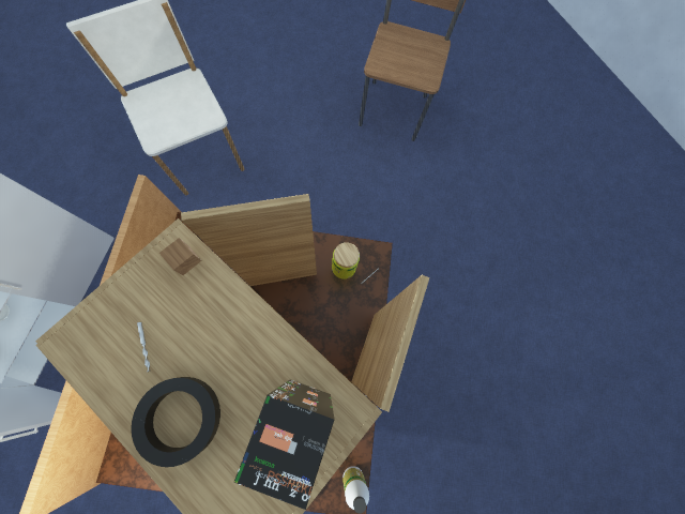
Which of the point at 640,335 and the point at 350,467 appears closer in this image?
the point at 350,467

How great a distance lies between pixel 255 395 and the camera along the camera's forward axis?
19.44 inches

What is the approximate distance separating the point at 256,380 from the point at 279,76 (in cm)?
244.3

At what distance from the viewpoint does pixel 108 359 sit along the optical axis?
49.8 cm

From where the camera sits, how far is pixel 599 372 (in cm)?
194.1

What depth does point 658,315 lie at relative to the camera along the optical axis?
6.747 feet

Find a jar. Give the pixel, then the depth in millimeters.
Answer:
(345, 260), 979 millimeters

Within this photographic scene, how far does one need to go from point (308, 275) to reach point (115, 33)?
1.446 meters

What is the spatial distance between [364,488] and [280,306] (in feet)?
1.788

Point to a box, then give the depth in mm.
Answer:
(288,443), 289 mm

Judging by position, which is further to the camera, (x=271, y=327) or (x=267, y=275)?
(x=267, y=275)

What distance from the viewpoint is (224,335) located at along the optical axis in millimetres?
516

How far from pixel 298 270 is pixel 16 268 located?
1.377 meters

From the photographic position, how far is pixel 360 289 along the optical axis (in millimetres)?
1113

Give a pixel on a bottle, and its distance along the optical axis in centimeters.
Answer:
[355, 489], 82.0 centimeters

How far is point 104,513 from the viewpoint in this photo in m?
1.629

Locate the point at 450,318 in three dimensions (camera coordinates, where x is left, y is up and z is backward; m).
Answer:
(-0.634, -0.363, -1.985)

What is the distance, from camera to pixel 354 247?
0.992 meters

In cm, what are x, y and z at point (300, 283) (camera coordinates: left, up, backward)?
(13.9, -8.6, -110.9)

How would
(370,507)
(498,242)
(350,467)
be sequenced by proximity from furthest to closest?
(498,242), (370,507), (350,467)
